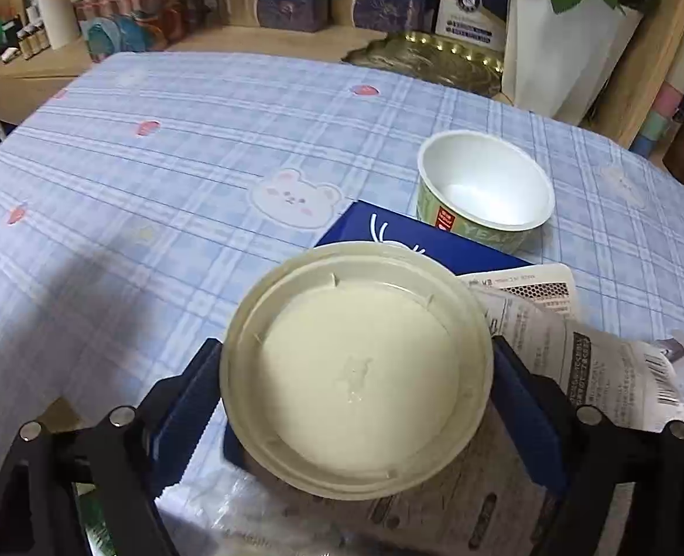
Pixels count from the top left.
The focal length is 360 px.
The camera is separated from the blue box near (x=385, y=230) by 17.9 cm.
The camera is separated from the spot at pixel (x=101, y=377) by 16.9 cm.
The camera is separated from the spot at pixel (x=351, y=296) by 12.7 cm.
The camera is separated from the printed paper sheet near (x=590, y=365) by 11.2 cm.
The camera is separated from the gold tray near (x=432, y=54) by 46.7 cm.
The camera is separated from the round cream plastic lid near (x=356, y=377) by 11.3 cm.
